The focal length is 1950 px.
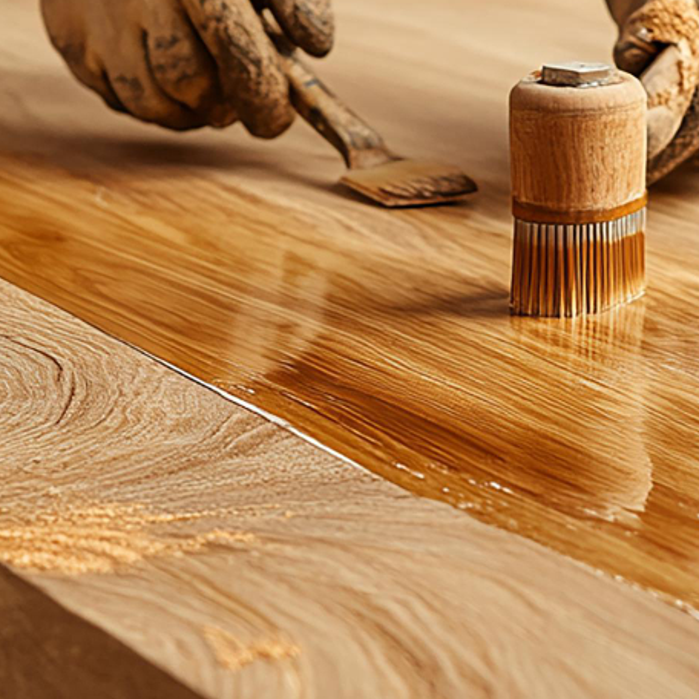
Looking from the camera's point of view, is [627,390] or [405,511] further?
[627,390]

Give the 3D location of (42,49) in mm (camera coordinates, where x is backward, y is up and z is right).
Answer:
(-1756, 267, -273)

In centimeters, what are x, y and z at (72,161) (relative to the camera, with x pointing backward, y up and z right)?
(-142, 14, -20)

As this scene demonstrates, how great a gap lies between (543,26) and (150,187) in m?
0.60

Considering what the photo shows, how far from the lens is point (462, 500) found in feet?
2.77

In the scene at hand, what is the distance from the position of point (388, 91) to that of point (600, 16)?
37cm

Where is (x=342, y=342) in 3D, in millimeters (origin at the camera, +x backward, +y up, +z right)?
(-1052, 4, -4)

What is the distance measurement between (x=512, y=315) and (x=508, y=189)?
26 cm

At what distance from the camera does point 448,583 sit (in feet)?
2.46

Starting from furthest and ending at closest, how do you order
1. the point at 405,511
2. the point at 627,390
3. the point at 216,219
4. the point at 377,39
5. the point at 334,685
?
the point at 377,39 > the point at 216,219 > the point at 627,390 > the point at 405,511 > the point at 334,685

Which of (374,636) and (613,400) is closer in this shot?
(374,636)

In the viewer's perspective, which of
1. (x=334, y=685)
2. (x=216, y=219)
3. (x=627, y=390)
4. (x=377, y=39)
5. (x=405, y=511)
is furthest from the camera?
(x=377, y=39)

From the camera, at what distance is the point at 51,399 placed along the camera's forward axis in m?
0.95

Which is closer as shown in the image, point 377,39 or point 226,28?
point 226,28

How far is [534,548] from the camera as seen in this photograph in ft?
2.58

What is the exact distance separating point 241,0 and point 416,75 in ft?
1.13

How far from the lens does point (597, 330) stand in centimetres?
107

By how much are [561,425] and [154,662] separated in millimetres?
306

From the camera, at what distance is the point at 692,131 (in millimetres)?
1270

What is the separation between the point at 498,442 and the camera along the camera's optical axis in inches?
35.9

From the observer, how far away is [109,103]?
143 centimetres

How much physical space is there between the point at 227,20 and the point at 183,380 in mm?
416

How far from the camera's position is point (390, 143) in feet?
4.71
